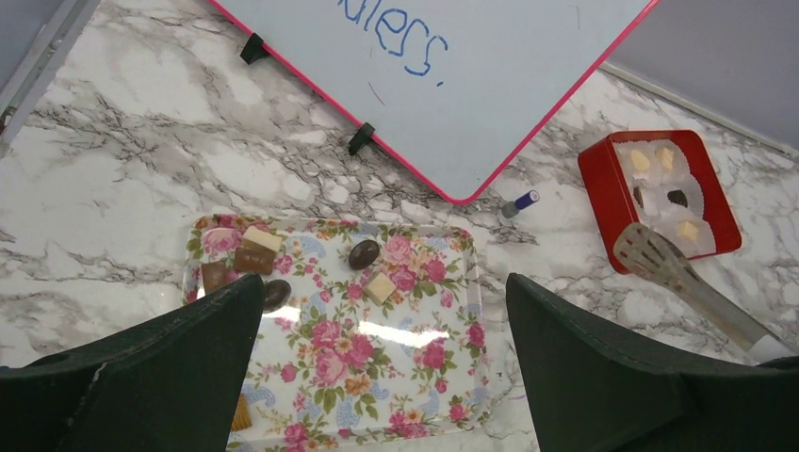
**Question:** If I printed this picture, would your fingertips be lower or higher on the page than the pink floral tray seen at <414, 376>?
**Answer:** In the picture, the fingertips appear higher than the pink floral tray seen at <414, 376>.

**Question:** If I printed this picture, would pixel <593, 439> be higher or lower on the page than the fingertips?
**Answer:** In the picture, pixel <593, 439> appears lower than the fingertips.

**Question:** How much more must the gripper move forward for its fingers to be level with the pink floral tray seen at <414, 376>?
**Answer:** 72 mm from the fingertips.

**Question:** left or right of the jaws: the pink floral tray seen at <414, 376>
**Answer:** Going by the photo, right.

